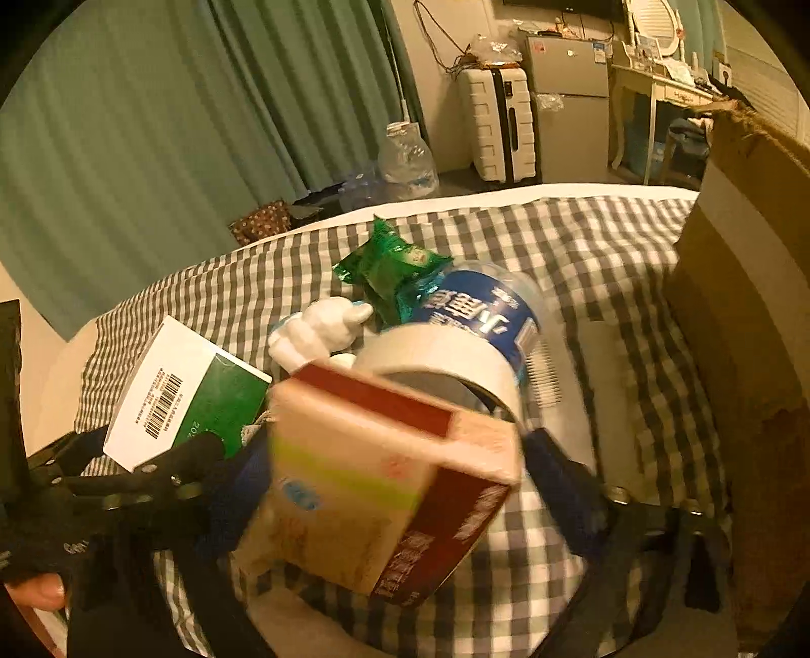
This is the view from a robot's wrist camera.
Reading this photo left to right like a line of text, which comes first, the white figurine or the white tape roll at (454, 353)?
The white figurine
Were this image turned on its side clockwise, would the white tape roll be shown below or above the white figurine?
Below
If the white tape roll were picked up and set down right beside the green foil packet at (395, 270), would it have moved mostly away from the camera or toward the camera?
Away from the camera
